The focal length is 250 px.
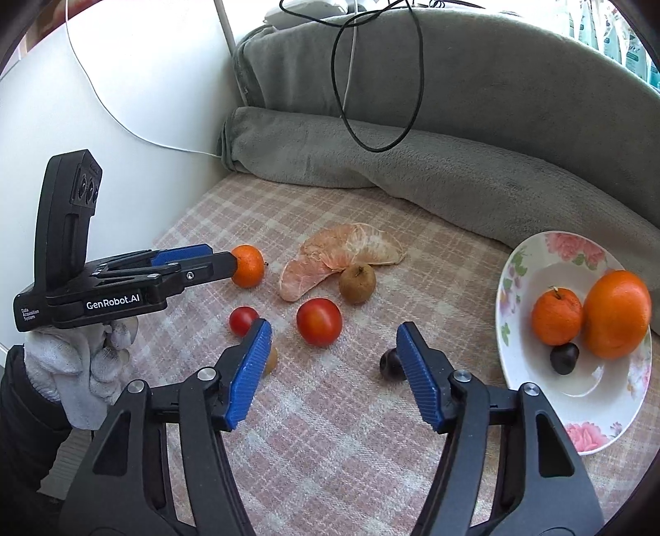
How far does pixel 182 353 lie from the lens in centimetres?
18.4

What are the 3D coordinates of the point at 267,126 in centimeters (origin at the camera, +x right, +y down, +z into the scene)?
(-8.9, -18.6, 31.1)

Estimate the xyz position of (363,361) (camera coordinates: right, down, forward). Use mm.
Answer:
(21, 68, 163)

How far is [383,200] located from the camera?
262 mm

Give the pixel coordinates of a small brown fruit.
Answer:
(270,360)

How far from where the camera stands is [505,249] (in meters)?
0.19

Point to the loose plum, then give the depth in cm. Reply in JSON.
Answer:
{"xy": [390, 364], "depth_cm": 13.9}

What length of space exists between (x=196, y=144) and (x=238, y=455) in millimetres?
399

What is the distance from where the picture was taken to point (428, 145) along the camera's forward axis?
0.665 feet

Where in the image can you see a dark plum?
(564,358)

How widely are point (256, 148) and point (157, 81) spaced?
194 mm

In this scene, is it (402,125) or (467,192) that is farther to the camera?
(402,125)

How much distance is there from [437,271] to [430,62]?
0.620 feet

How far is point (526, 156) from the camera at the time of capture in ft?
0.53

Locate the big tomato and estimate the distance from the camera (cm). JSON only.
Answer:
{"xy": [318, 322], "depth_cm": 16.2}

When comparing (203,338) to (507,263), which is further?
(203,338)

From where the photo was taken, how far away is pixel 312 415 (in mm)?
143

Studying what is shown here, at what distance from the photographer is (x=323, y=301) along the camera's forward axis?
0.565ft

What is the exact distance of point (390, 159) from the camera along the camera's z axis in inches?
8.67

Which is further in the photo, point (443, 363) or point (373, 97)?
point (373, 97)

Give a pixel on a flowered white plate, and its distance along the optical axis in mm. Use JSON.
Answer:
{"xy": [532, 256], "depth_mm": 152}

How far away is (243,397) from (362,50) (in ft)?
0.96
